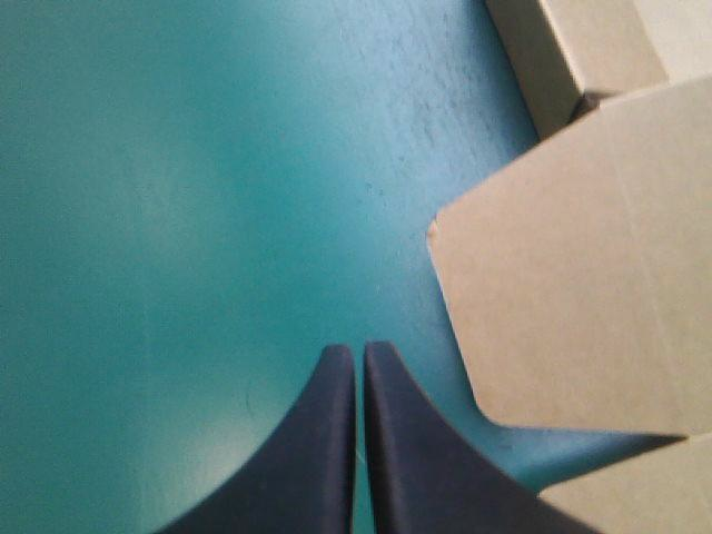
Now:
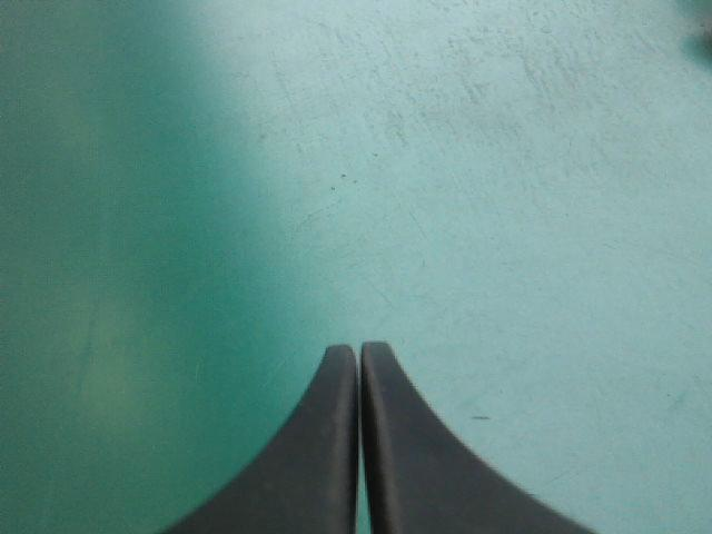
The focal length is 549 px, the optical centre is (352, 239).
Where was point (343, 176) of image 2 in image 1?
[369, 185]
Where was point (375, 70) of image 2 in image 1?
[399, 39]
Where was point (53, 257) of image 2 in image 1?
[104, 278]
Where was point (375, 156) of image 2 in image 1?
[402, 159]
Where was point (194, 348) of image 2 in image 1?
[245, 377]
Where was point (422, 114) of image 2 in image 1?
[451, 102]
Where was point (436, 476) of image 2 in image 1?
on the gripper
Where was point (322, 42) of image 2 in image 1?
out of view
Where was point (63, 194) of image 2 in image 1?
[98, 205]
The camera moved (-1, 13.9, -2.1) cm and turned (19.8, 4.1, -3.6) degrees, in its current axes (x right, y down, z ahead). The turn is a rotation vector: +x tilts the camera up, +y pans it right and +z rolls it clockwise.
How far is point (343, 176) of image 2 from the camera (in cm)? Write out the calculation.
In image 1: (369, 185)
Lens distortion: small
Without the rotation = (369, 185) rotated by (-19.8, -4.1, 3.6) degrees = (327, 378)
Parallax in y = 378 - 176 = 202 px
Pixels from centre = 378 - 239 = 139 px
Depth = (focal length × move down - pixels from centre × move ahead) / parallax = (549 × 13.9 - 139 × (-2.1)) / 202 = (7631.1 - (-291.9)) / 202 = 7923 / 202 = 39.2 cm
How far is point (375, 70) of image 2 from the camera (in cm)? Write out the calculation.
In image 1: (399, 39)
Lens distortion: small
Without the rotation = (399, 39) rotated by (-19.8, -4.1, 3.6) degrees = (364, 239)
Parallax in y = 239 - 70 = 169 px
Pixels from centre = 239 - 239 = 0 px
Depth = (focal length × move down - pixels from centre × move ahead) / parallax = (549 × 13.9 - 0 × (-2.1)) / 169 = (7631.1 - 0) / 169 = 7631.1 / 169 = 45.2 cm
